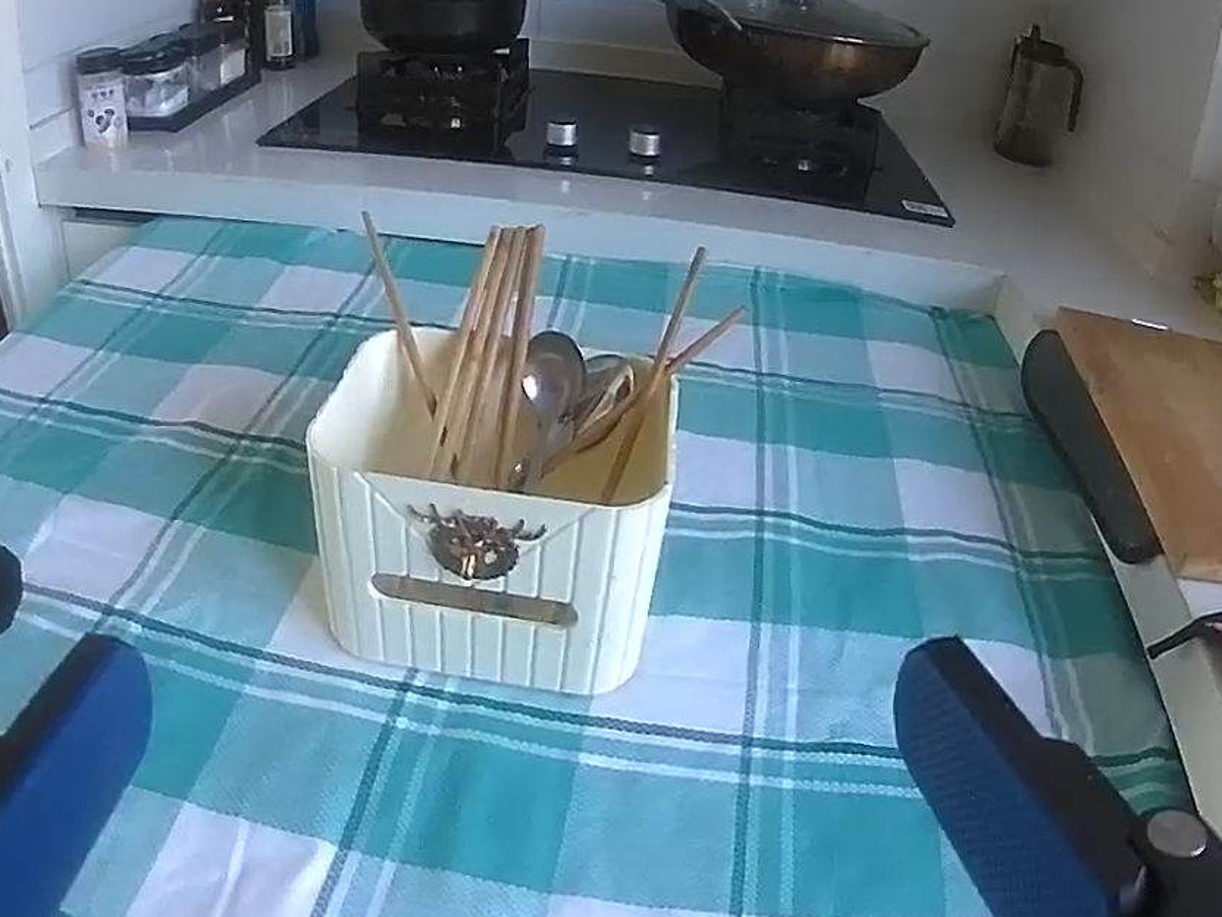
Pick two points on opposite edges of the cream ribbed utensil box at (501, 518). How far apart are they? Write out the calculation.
Real span ≈ 15.6 cm
Opposite edges: (312, 485), (660, 546)
Span in the image = sqrt((660 - 312)^2 + (546 - 485)^2) = 353 px
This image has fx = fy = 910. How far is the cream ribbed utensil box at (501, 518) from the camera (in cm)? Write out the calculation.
Depth = focal length * real span / span in the image = 910 * 15.6 / 353 = 40.2 cm
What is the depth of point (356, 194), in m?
0.858
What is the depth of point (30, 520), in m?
0.508
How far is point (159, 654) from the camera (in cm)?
43.4
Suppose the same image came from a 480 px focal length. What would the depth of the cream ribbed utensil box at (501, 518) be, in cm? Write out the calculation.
Depth = focal length * real span / span in the image = 480 * 15.6 / 353 = 21.2 cm
